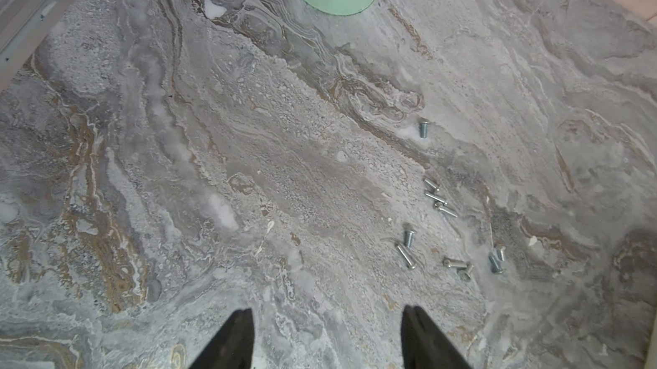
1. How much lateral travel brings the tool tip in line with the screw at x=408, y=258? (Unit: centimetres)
7.2 right
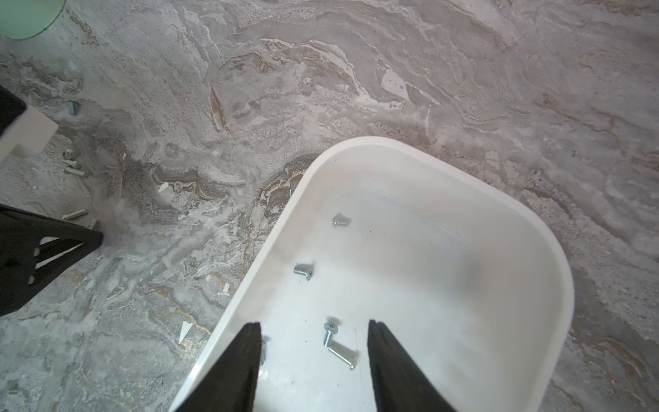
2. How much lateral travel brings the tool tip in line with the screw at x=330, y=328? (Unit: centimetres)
1.1 right
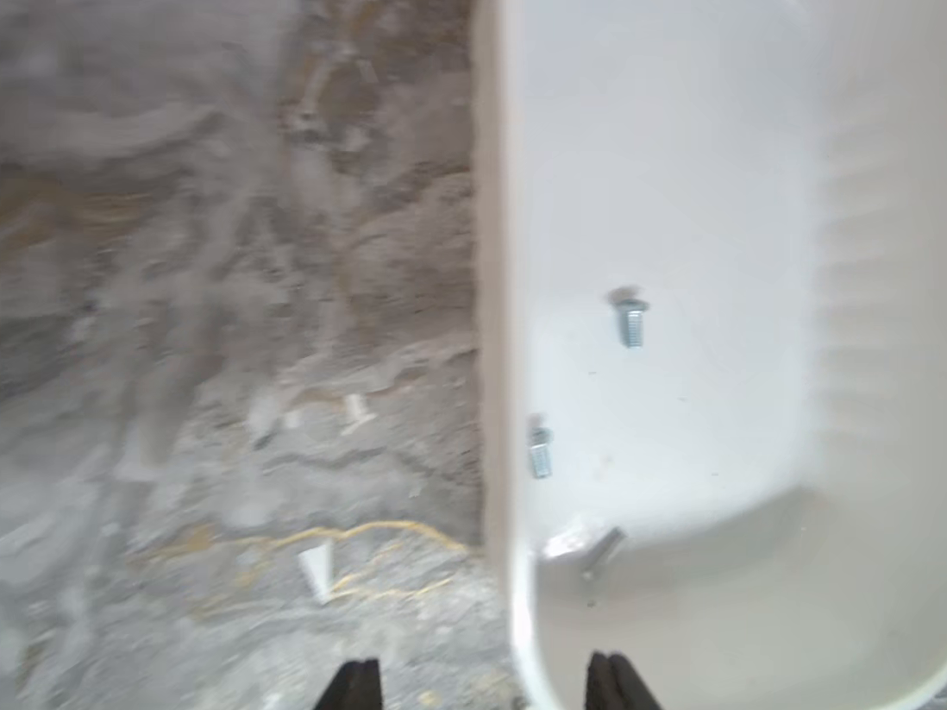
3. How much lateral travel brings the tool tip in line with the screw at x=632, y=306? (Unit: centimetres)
5.3 right
